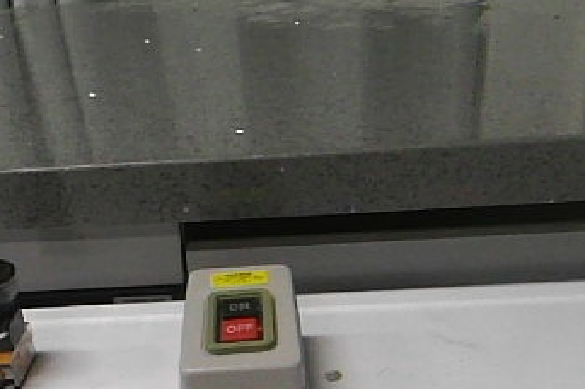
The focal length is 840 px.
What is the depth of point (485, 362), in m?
0.448
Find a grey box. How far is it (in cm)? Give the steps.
Location: (241, 357)
Endpoints: (179, 359), (306, 359)
Span in the image = 306 - 179 = 127 px
True span ≈ 5.7 cm
Distance from the camera = focal length * true span / span in the image = 840 * 5.7 / 127 = 37.7 cm
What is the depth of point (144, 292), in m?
0.546
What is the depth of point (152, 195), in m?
0.497
